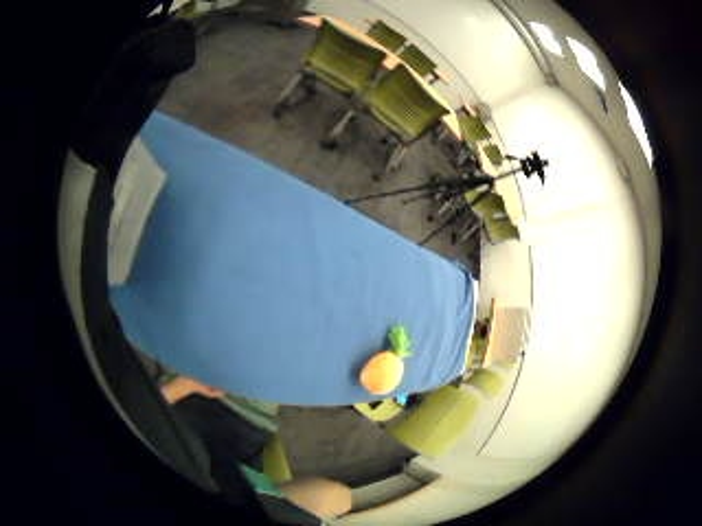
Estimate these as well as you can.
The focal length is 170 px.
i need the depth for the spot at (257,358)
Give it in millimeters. Roughly 232 mm.
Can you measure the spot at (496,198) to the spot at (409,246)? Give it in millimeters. Roughly 1633 mm.
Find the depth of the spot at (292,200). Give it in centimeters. Estimated at 30.7 cm.
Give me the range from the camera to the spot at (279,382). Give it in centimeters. Approximately 24.3 cm.
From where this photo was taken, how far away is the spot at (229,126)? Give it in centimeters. Roughly 85.0 cm.
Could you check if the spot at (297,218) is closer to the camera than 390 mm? Yes
